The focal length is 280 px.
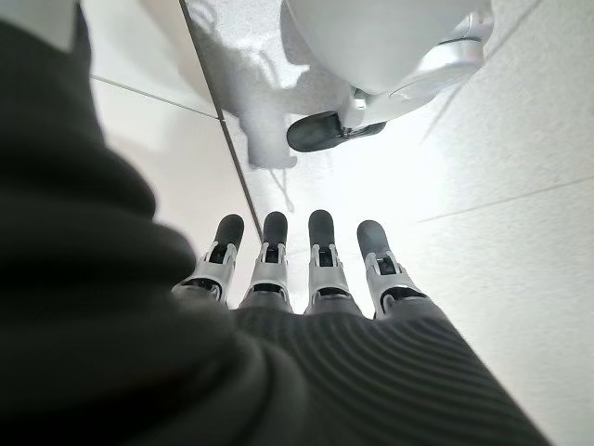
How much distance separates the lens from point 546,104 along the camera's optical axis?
434mm

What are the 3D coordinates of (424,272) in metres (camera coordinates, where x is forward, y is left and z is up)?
(0.533, -0.292, -0.091)

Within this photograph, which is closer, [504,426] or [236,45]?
[504,426]

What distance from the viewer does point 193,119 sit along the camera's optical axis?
392mm

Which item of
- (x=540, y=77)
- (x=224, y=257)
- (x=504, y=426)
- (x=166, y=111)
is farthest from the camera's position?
(x=540, y=77)

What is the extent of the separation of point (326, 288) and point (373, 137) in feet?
1.564

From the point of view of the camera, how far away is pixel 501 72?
0.440 m

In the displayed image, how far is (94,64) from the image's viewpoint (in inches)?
9.33

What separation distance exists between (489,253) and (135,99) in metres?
0.602

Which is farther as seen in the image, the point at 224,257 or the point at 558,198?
the point at 558,198

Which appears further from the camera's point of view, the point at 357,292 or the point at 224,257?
the point at 357,292

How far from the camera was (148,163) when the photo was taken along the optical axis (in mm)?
276

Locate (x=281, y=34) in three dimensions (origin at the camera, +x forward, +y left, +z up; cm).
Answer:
(49.8, -1.6, 34.4)

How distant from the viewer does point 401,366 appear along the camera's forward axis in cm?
5.6

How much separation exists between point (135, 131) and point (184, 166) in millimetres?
77

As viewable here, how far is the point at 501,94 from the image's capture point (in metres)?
0.446

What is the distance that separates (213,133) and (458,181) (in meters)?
0.430

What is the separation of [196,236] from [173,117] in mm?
151

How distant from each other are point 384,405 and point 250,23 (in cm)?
60.9

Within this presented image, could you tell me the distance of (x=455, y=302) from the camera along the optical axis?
0.531 m

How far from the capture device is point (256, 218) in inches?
22.61

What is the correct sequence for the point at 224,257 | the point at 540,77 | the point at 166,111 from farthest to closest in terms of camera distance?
1. the point at 540,77
2. the point at 166,111
3. the point at 224,257

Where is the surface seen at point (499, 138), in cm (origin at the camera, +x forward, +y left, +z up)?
(46.0, -37.9, 14.5)
